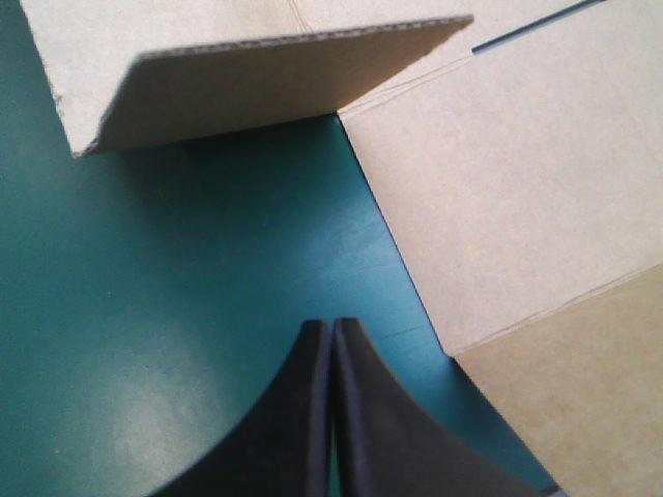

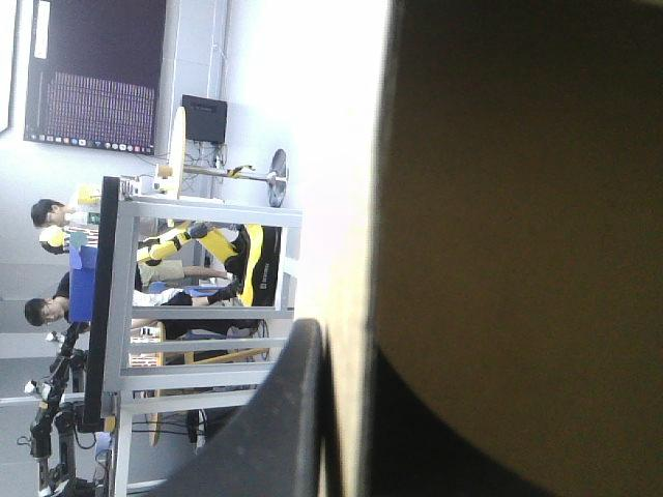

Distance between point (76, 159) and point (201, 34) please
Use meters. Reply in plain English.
The vector from point (76, 159) to point (201, 34) has a length of 1.598 m.
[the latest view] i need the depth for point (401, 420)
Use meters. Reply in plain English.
Point (401, 420) has a depth from the camera of 0.076 m.
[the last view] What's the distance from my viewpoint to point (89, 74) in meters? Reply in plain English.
The range from the camera to point (89, 74) is 4.470 m.
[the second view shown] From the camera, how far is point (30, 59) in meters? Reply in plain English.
Relative to the camera, point (30, 59) sits at a depth of 4.285 m.
